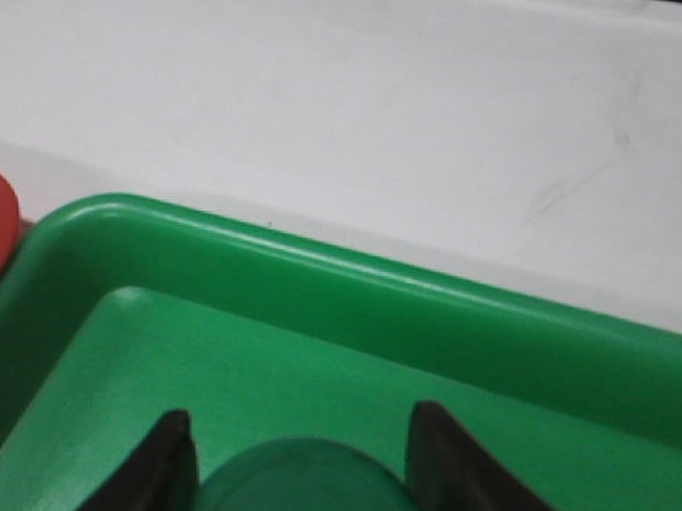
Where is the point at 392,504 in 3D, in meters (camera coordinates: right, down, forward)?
(0.007, 0.036, 0.102)

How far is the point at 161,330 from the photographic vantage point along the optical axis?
0.218 metres

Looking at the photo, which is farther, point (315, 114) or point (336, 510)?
point (315, 114)

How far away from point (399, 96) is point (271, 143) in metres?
0.055

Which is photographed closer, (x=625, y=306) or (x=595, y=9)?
(x=625, y=306)

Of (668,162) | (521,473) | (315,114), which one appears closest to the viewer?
(521,473)

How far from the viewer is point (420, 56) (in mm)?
294

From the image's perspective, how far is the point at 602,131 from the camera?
264 mm

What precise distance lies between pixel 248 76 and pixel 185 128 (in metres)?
0.038

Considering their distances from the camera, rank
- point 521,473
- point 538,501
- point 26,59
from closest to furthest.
point 538,501 → point 521,473 → point 26,59

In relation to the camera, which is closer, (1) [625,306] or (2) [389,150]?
(1) [625,306]

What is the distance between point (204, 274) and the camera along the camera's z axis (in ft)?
0.709

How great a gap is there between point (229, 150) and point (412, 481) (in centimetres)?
18.2

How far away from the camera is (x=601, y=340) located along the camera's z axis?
0.184 meters

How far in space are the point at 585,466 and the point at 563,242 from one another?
2.93 inches

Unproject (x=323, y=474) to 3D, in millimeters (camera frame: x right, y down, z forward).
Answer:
(-3, 32, 103)

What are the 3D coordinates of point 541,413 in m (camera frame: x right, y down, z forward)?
(0.056, 0.044, 0.199)

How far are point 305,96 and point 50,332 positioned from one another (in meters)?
0.137

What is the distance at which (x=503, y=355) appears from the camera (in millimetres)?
195

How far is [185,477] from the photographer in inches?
3.87

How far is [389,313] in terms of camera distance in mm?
201

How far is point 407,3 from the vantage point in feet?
1.034
